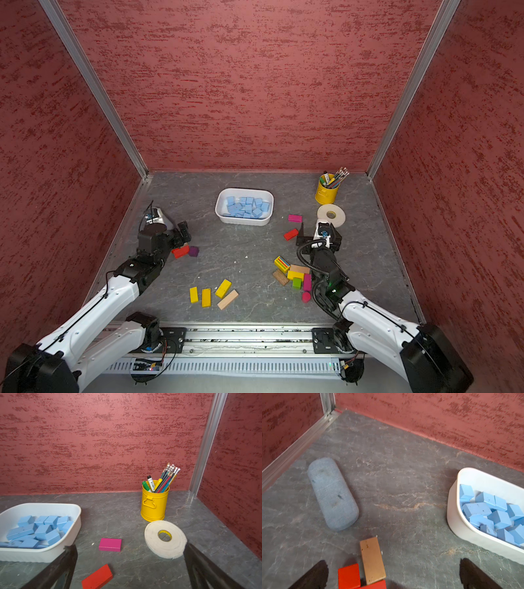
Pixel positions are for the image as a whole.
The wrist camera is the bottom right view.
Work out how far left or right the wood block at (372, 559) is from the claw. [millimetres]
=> left 33 millimetres
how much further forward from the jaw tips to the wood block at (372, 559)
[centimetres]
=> around 7.8 centimetres
